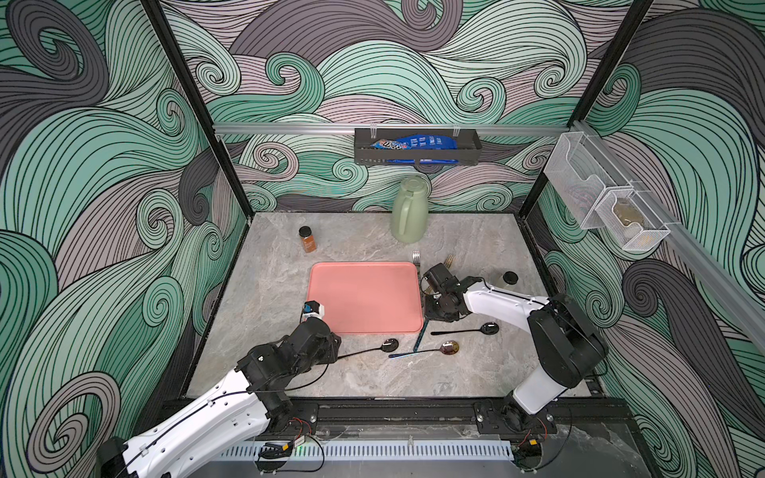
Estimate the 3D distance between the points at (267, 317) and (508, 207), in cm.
106.7
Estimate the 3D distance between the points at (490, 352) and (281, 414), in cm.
59.7
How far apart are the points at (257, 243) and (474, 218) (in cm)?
89.3
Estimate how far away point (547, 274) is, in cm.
110.2
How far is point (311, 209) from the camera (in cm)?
126.1
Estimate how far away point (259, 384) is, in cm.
50.1
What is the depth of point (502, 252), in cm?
110.9
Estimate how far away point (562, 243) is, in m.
1.040
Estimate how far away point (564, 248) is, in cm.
102.9
